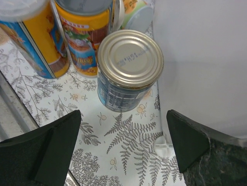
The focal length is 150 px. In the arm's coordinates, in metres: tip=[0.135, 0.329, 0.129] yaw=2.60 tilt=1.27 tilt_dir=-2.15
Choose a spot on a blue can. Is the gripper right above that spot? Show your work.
Blue can: at (129, 70)
Spot straight below the gripper: (116, 132)
Offset right in the image: about 0.007 m
Offset up in the image: about 0.054 m
Image right, in the arm's axes = (cos(yaw), sin(yaw)) = (cos(2.60), sin(2.60)) = (-0.857, 0.516)
Image up, in the arm's axes = (-sin(yaw), cos(yaw)) = (-0.516, -0.857)
Move = offset right * image right + offset up * image up = 0.007 * (-0.857, 0.516) + 0.054 * (-0.516, -0.857) = (-0.034, -0.043) m
New position = tip + move = (0.135, 0.329) + (-0.034, -0.043) = (0.101, 0.286) m
Length of the move = sqrt((-0.034)^2 + (-0.043)^2) = 0.055 m
Lined up (within 0.02 m)? 0.055 >= 0.02, so no
